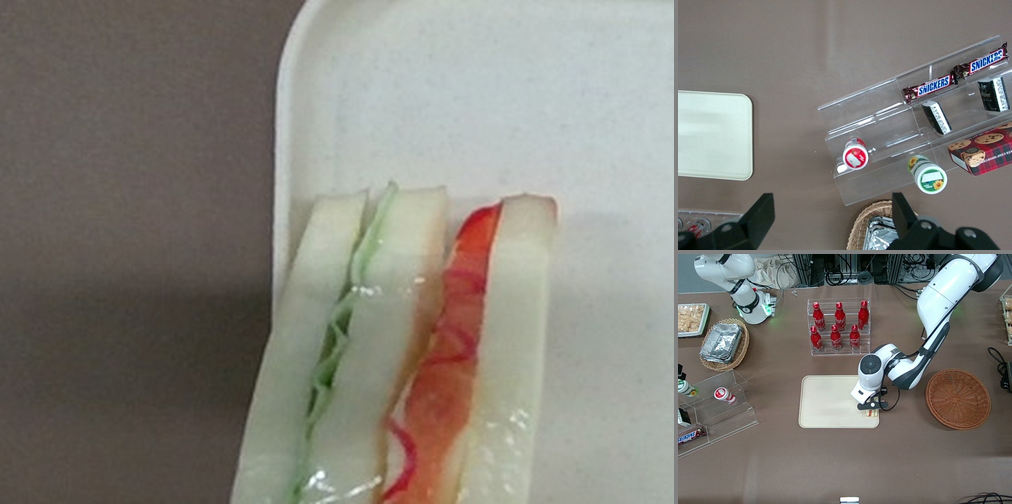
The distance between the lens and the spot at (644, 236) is 18 cm.
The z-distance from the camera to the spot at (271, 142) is 20 cm.
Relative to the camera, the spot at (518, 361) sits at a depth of 14 cm.
